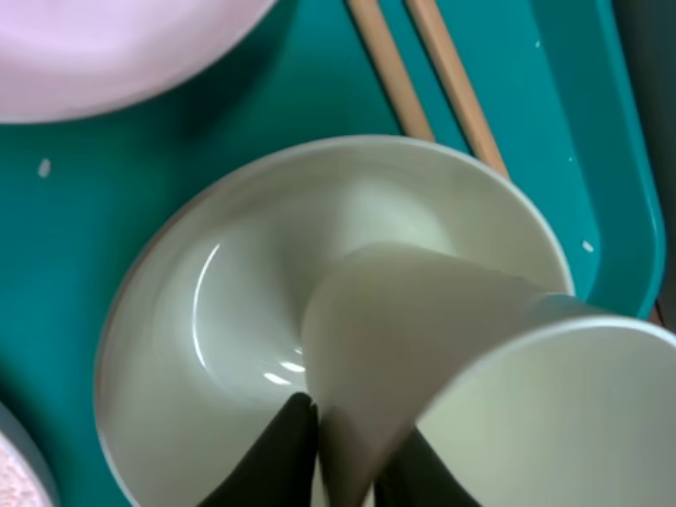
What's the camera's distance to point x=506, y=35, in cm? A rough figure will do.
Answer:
14
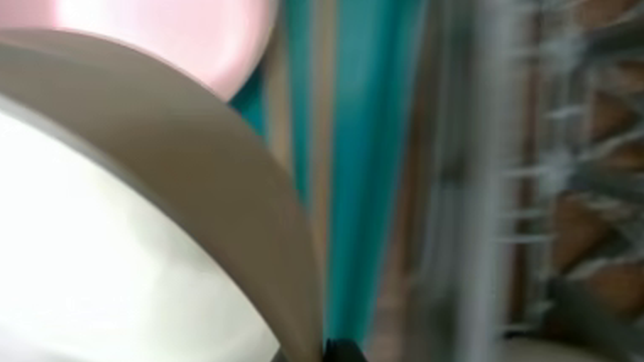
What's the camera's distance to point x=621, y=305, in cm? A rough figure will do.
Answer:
26
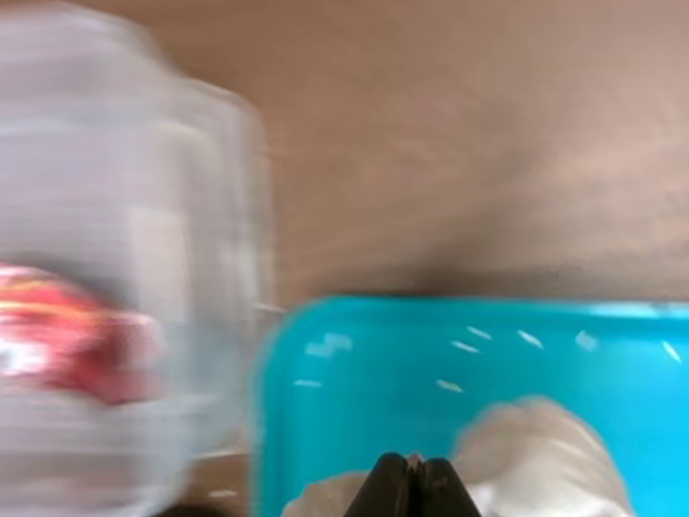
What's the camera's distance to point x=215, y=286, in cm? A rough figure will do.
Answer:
33
